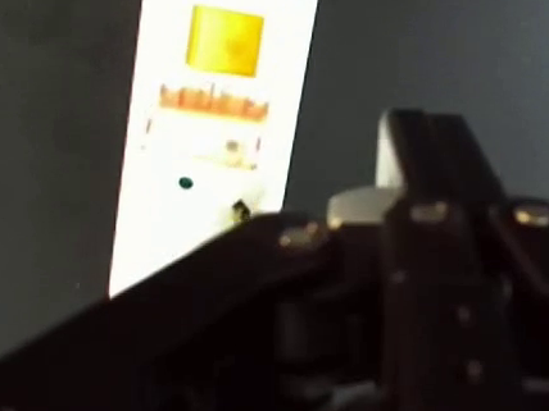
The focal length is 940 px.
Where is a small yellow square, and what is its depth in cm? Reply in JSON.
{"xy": [222, 46], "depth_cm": 27.4}
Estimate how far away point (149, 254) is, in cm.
30.2
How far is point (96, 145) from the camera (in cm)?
32.6
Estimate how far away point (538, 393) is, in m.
0.095
